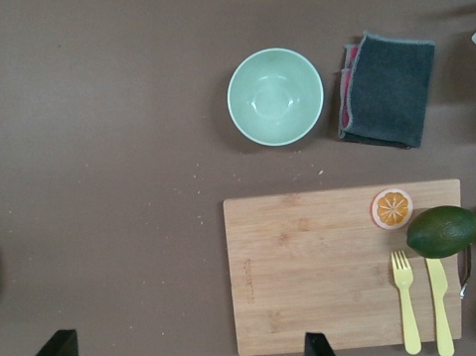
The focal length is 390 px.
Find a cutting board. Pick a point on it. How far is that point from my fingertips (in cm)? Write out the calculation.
Where the fingertips would meet: pixel (194, 341), depth ≈ 16.4 cm
Cutting board: pixel (311, 267), depth ≈ 55.0 cm
Ahead = object depth - fingertip depth = 55.0 - 16.4 = 38.6 cm
Right of the fingertips ≈ 14.1 cm
Down from the fingertips ≈ 3.4 cm
Distance = sqrt(ahead^2 + right^2 + down^2) = sqrt(38.6^2 + 14.1^2 + 3.4^2) = 41.2 cm
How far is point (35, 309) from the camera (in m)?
0.595
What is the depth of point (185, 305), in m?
0.583
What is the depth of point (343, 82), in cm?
51.4
